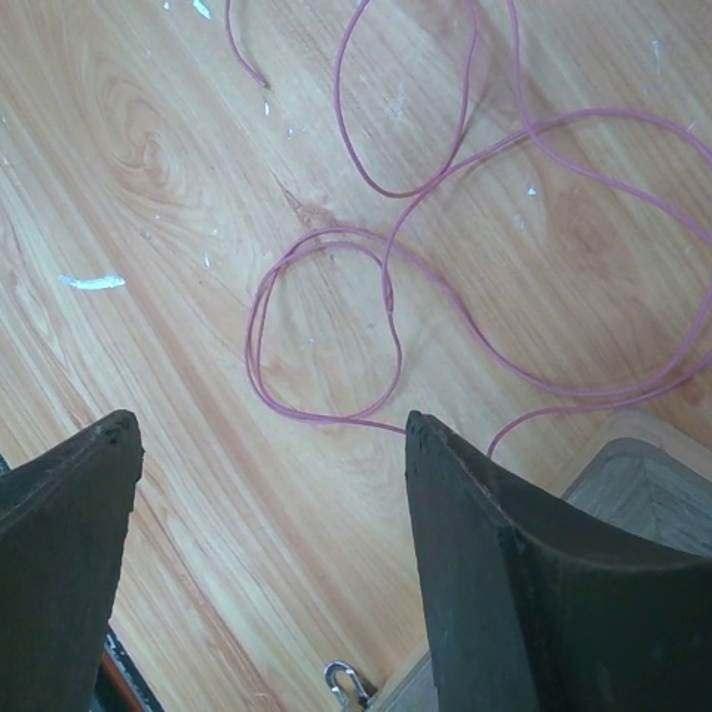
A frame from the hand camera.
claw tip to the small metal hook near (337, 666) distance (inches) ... 5.3
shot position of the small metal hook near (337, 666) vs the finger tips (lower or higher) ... lower
